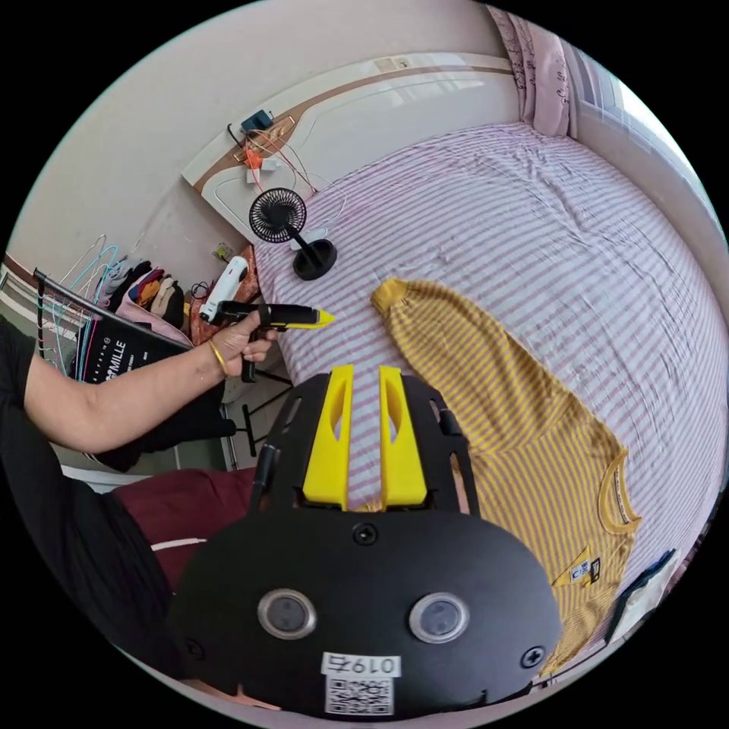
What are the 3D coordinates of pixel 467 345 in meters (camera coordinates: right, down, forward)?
(0.279, -0.074, 0.560)

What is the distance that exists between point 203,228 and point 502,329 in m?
1.739

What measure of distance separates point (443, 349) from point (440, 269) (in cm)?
28.7

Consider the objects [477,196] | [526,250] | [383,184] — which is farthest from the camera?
[383,184]

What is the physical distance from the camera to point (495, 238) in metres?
0.588

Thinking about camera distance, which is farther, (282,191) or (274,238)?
(274,238)

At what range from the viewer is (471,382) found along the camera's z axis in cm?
53.5

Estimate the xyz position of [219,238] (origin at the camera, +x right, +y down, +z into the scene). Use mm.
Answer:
(-1023, -906, 1074)

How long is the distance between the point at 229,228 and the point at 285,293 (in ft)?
2.793

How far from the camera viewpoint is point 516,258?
549 millimetres

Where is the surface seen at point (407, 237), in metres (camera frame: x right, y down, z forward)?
(0.148, -0.512, 0.713)

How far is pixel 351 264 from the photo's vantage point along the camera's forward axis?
2.542 ft

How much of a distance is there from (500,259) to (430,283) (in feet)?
0.875

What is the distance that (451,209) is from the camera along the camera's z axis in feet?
2.218

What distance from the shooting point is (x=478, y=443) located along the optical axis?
18.91 inches

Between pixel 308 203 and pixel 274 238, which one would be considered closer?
pixel 274 238

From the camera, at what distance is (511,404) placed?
19.02 inches

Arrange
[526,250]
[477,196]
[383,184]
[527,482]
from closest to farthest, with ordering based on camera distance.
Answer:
[527,482] < [526,250] < [477,196] < [383,184]

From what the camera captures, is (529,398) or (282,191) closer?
(529,398)

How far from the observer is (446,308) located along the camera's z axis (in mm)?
604

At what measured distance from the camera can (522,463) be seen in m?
0.425

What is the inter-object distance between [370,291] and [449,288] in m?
0.271

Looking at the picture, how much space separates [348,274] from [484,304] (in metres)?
0.503
